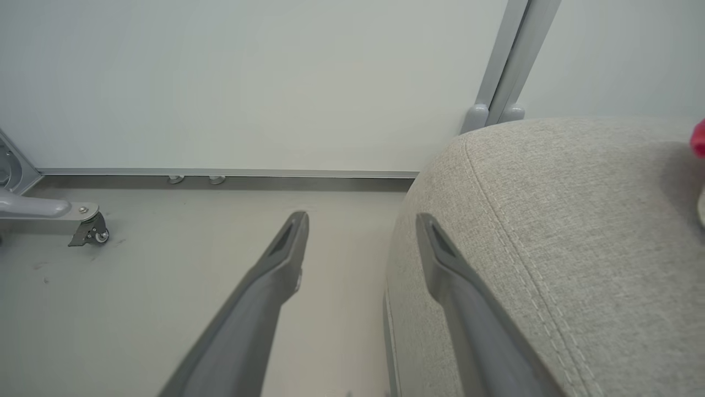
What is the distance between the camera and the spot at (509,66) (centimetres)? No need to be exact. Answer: 44 centimetres
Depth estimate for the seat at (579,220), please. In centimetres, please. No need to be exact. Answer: 15 centimetres
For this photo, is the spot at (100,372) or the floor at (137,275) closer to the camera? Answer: The spot at (100,372)
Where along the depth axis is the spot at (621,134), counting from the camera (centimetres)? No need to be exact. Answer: 20 centimetres
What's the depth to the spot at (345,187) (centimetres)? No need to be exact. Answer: 66 centimetres
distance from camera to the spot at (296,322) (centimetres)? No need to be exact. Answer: 43 centimetres
